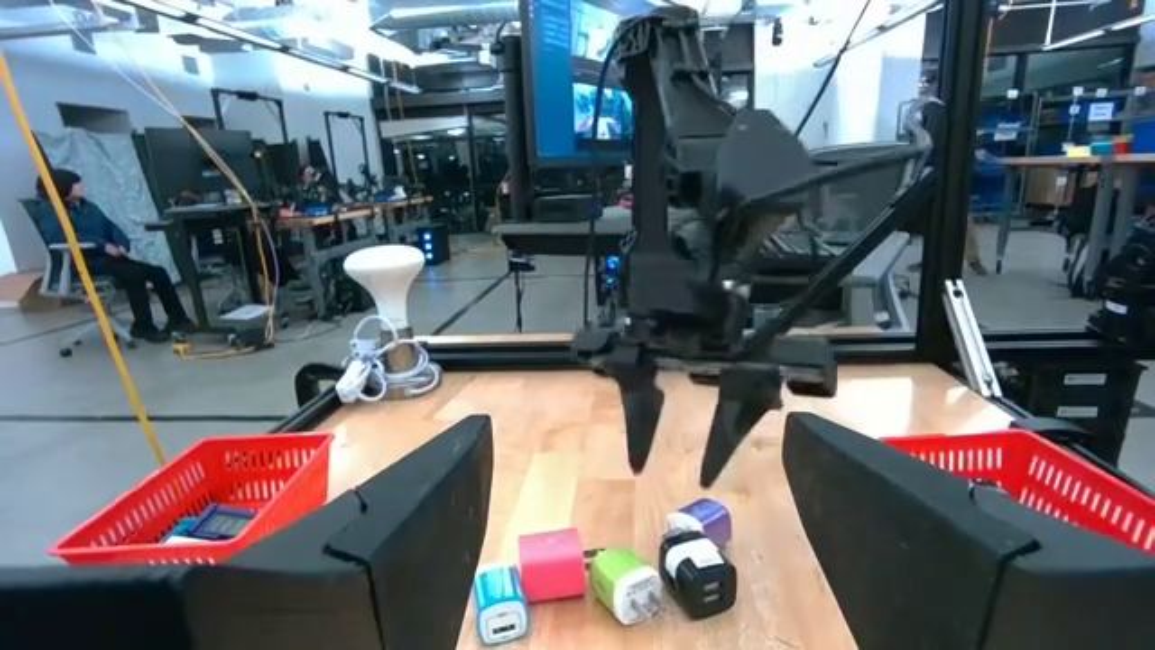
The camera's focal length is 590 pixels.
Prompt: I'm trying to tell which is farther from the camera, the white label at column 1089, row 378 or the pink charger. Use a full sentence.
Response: Out of the white label at column 1089, row 378 and the pink charger, the one further from the camera is the white label.

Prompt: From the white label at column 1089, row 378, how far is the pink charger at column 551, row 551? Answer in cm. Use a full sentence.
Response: Going straight from the white label at column 1089, row 378 to the pink charger at column 551, row 551 covers 72.4 cm.

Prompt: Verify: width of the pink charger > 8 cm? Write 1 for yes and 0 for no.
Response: 0

